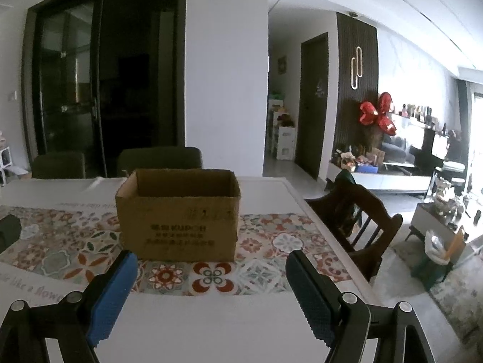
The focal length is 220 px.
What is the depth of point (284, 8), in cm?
202.4
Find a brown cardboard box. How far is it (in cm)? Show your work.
Location: (181, 215)
Edge pixels: (117, 214), (237, 215)
Apparent span = sqrt((237 - 117)^2 + (215 - 214)^2) = 120 px
True span: about 22.6 cm
Distance from the camera = focal length * true span / apparent span = 220 * 22.6 / 120 = 41.4 cm
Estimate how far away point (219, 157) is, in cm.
165.6
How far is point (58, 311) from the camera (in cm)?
6.1
